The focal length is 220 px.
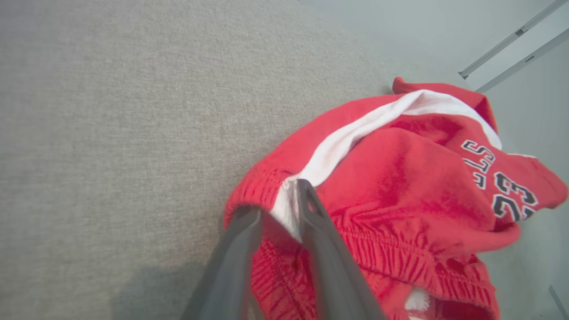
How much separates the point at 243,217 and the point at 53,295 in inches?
3.08

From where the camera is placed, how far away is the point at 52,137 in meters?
0.094

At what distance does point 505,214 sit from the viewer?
0.451 ft

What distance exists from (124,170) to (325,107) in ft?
0.491

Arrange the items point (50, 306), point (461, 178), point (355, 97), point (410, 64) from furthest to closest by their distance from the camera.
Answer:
point (410, 64)
point (355, 97)
point (461, 178)
point (50, 306)

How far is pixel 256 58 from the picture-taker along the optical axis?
17.9cm

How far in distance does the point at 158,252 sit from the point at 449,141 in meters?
0.202

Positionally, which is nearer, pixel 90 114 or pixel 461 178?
pixel 90 114

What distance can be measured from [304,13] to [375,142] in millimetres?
224

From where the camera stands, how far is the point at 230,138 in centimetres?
13.4

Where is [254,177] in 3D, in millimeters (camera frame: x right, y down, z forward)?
(-14, 3, 96)

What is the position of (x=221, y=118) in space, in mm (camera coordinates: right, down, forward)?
(-41, -33, 137)

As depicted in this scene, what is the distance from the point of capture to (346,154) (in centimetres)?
13.5

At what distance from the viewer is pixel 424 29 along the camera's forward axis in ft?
2.471

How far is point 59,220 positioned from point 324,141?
0.424 feet

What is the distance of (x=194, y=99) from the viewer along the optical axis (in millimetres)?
135

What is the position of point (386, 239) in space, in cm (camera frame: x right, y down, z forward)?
(5.5, 3.8, 11.7)

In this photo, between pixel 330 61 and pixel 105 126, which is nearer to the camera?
pixel 105 126

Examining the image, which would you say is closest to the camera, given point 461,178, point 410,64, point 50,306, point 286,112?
point 50,306

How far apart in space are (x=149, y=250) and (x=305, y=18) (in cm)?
29.1

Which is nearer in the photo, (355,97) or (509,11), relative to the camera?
(355,97)

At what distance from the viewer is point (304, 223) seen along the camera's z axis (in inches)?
3.08

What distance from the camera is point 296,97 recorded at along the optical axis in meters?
0.177
